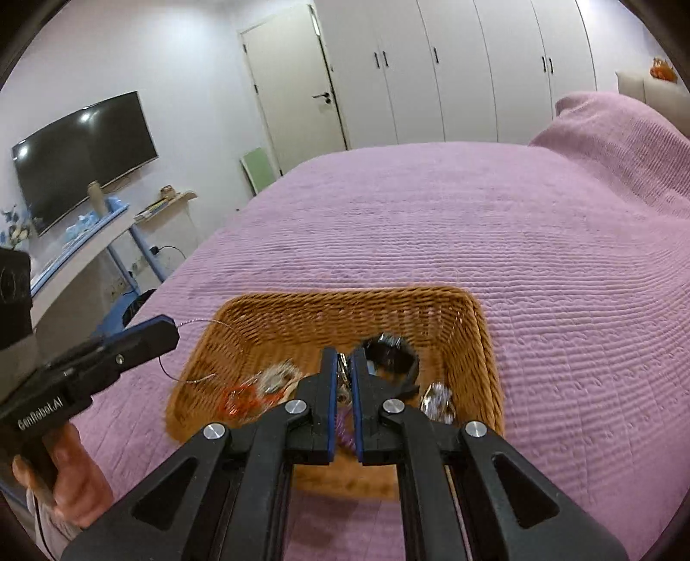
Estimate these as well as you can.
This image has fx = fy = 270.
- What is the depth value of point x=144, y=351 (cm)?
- About 11.2 centimetres.
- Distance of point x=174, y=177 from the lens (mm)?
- About 1525 millimetres.
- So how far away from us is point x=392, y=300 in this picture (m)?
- About 0.262 metres.
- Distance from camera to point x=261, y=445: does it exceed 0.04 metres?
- Yes.
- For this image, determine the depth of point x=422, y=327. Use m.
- About 0.264 metres.
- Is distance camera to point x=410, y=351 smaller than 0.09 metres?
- No.
